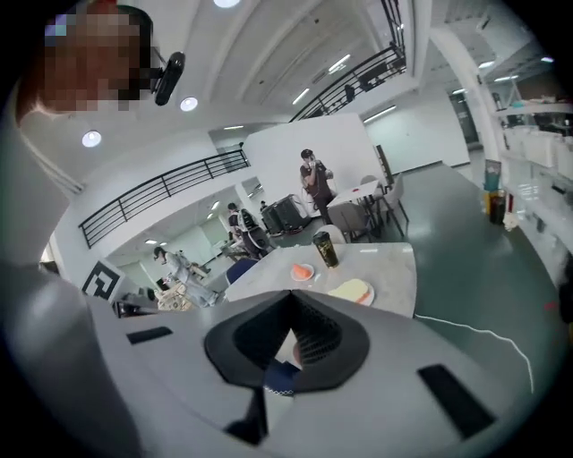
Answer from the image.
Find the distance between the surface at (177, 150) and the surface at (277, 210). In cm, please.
Around 398 centimeters, point to point.
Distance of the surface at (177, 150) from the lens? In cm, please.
About 336 centimeters from the camera.
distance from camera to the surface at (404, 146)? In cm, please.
The surface at (404, 146) sits about 299 centimeters away.
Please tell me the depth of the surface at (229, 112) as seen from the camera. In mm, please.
I'd say 4262 millimeters.
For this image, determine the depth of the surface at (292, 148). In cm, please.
331 centimeters.
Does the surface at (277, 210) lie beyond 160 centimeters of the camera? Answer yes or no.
yes
